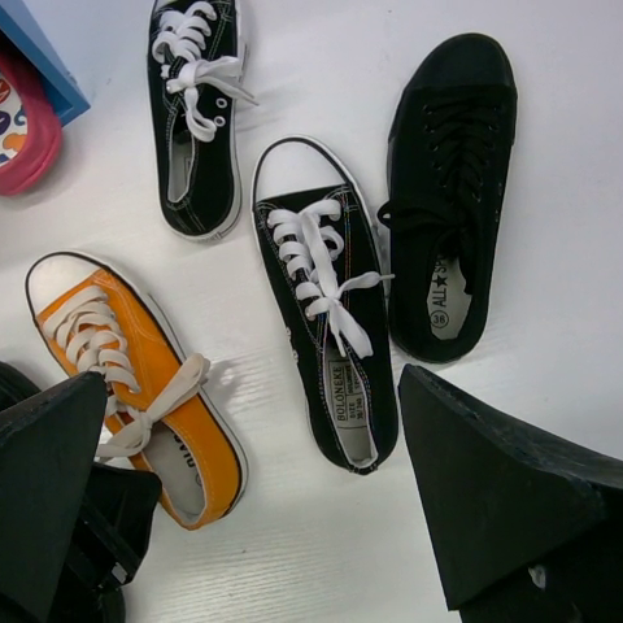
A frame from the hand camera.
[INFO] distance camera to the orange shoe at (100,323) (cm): 37
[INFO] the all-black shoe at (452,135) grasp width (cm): 8
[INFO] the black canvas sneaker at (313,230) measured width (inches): 3
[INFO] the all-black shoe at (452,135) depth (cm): 35
